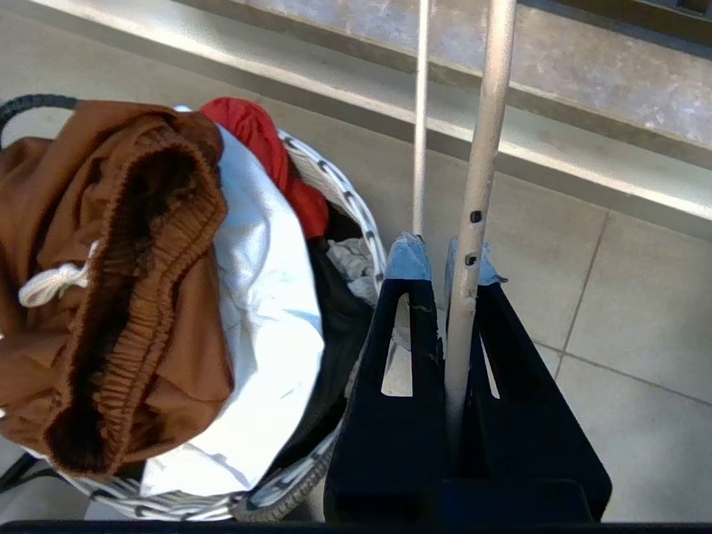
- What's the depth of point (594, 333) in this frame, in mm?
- That's 691 millimetres.
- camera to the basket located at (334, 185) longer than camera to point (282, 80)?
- no
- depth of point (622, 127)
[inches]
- Approximately 18.3 inches.
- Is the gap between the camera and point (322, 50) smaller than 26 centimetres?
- no
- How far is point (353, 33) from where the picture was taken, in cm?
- About 51.3 centimetres from the camera.
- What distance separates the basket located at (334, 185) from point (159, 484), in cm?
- Somewhere around 30.2 centimetres.
